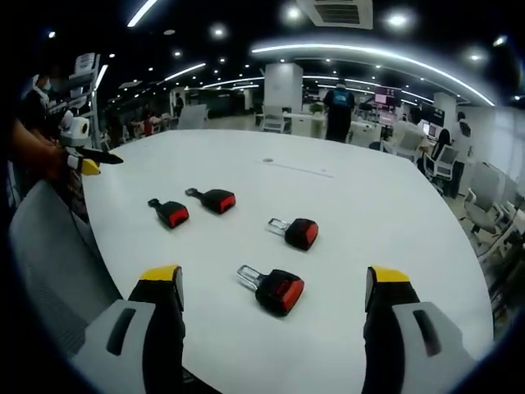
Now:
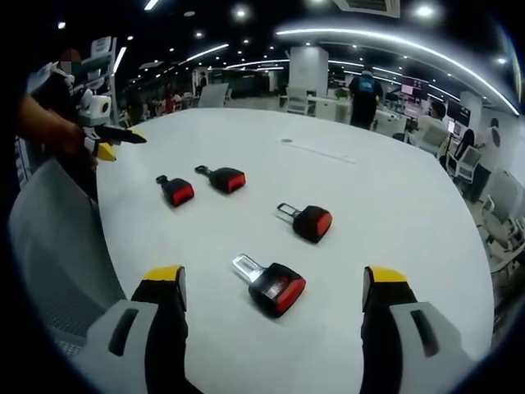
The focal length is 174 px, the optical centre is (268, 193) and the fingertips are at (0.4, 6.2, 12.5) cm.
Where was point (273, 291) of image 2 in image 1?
[278, 292]
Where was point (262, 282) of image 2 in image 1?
[267, 287]
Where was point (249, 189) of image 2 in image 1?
[239, 208]
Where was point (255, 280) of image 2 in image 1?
[259, 286]
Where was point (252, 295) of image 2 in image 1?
[258, 299]
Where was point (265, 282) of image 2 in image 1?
[269, 286]
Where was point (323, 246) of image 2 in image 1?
[314, 253]
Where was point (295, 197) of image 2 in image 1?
[283, 212]
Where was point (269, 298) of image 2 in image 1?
[275, 299]
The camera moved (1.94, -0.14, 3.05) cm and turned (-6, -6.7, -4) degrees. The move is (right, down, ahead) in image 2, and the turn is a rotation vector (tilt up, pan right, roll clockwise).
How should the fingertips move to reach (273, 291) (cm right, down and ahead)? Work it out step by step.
Match in image 1: (278, 292)
Lens distortion: too large to triangulate
Estimated depth ≈ 15.1 cm
Right of the camera ≈ 0.6 cm
Down from the camera ≈ 9.6 cm
Offset = (right, down, depth) − fingertips = (0.6, 9.6, 15.1) − (0.4, 6.2, 12.5) = (0.2, 3.4, 2.6) cm
Between the fingers? no
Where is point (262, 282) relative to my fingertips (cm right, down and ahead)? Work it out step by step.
Match in image 1: (267, 287)
Lens distortion: small
Without the rotation = (267, 287) rotated by (6, 6.7, 4) degrees = (281, 265)
Disparity in x = 281 − 262 = 19 px
Pixels from centre = 281 − 268 = 13 px
Depth = (focal length × move right − pixels from centre × move ahead) / disparity = (174 × 1.94 − 13 × 3.05) / 19 = (337.56 − 39.65) / 19 = 297.91 / 19 = 15.7 cm
Right of the camera ≈ -0.5 cm
Down from the camera ≈ 8.9 cm
Offset = (right, down, depth) − fingertips = (-0.5, 8.9, 15.7) − (0.4, 6.2, 12.5) = (-0.9, 2.7, 3.2) cm
Between the fingers? no
